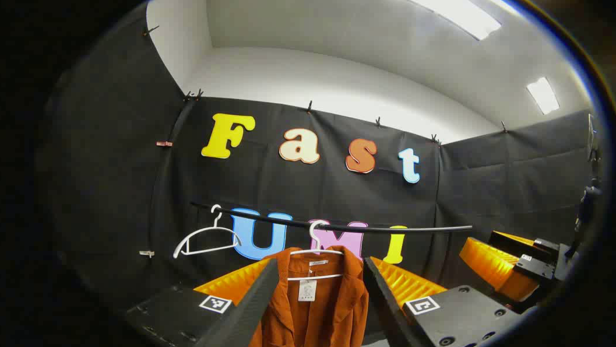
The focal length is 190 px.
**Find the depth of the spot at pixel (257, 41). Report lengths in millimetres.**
1856 mm

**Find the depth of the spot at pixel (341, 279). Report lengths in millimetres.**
459 mm

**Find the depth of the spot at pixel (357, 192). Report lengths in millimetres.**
1032 mm

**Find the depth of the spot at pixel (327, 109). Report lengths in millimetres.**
1246 mm

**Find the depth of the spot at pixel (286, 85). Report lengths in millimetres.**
1764 mm

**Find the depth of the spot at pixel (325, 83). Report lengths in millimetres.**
1807 mm

